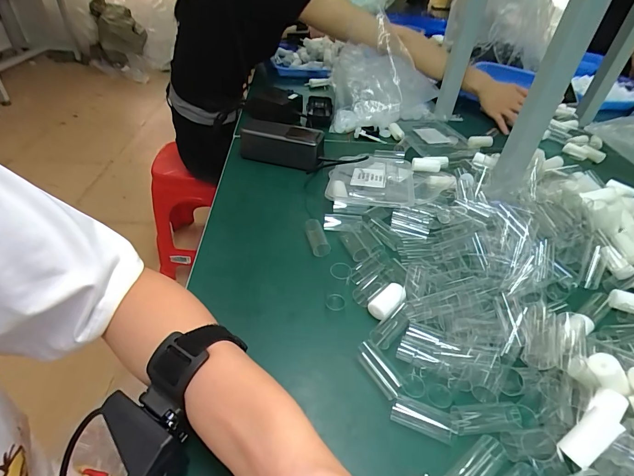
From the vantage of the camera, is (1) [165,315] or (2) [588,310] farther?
(2) [588,310]

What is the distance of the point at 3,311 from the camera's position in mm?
238

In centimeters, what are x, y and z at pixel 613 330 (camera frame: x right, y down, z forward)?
(29.9, 9.3, 35.7)

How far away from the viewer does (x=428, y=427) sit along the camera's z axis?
28.0 cm

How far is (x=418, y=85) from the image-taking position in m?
0.749

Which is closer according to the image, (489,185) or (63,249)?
(63,249)

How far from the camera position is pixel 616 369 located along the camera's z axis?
0.865ft

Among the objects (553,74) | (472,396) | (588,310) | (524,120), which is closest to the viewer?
(472,396)

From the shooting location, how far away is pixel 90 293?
0.270 metres

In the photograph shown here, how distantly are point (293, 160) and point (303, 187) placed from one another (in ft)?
0.209

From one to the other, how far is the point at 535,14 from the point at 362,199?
3.367 feet

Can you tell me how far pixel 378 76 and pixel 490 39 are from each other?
651 mm

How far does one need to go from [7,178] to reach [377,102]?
596 millimetres

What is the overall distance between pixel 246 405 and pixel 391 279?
0.755ft

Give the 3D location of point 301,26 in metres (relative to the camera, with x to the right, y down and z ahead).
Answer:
(-0.042, -0.564, 0.942)

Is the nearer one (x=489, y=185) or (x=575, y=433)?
(x=575, y=433)

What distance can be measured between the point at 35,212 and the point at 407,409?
1.049 feet

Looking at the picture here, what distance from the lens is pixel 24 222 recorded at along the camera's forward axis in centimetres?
24.3

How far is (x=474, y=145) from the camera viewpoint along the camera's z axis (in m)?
0.696

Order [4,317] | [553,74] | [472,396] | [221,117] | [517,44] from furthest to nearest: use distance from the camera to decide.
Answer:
[517,44]
[221,117]
[553,74]
[472,396]
[4,317]

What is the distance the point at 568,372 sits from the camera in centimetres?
30.7

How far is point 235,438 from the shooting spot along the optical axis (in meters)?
0.201

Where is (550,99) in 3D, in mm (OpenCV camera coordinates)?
(304, -179, 460)
